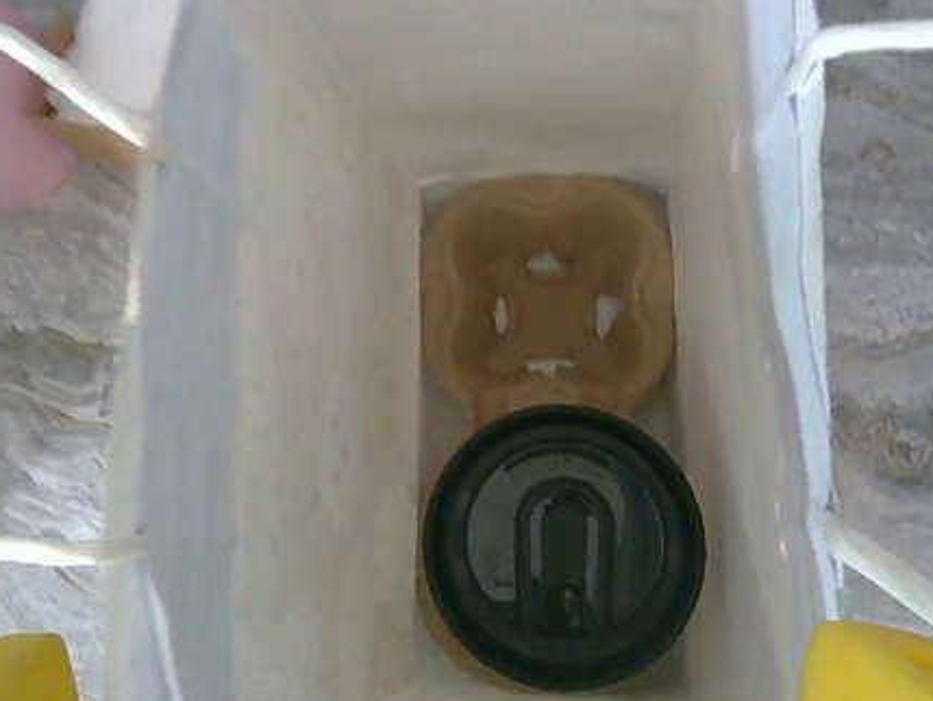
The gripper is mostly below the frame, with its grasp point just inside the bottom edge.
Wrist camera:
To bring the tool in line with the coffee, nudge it right.
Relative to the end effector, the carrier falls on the right.
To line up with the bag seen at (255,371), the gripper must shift left.
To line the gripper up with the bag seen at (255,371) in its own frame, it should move 4.3 cm to the left and 2.2 cm down.
